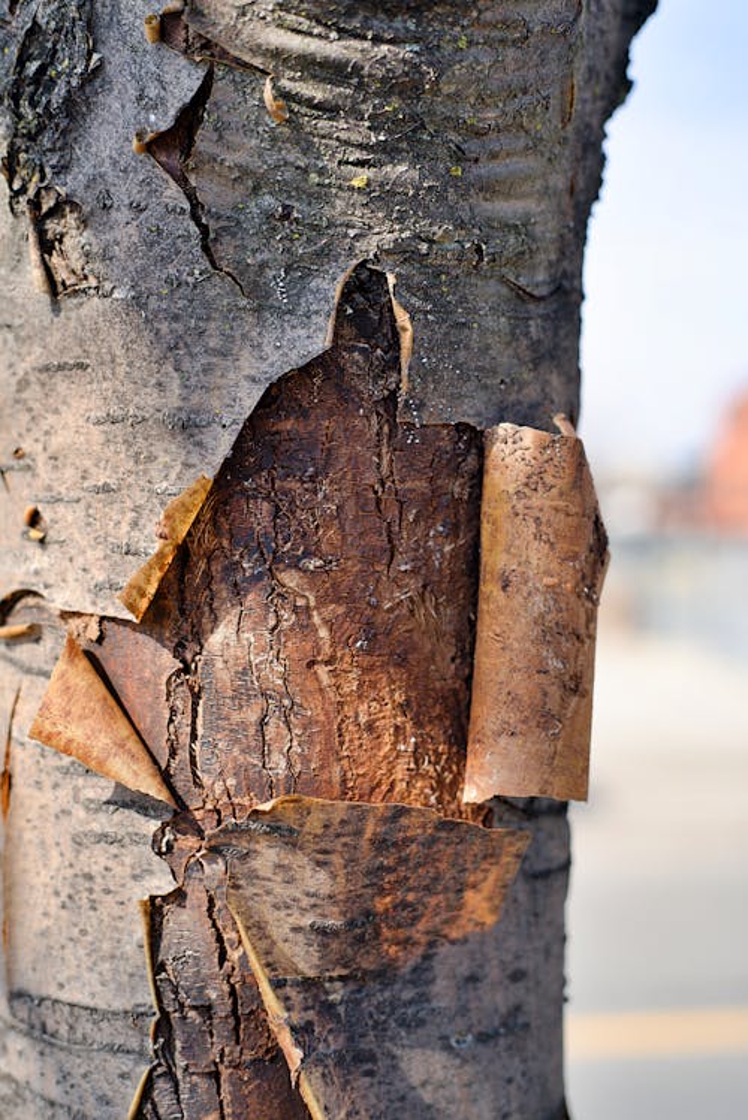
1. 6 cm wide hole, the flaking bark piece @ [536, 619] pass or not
Yes.
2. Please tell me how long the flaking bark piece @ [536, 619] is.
11.0 cm.
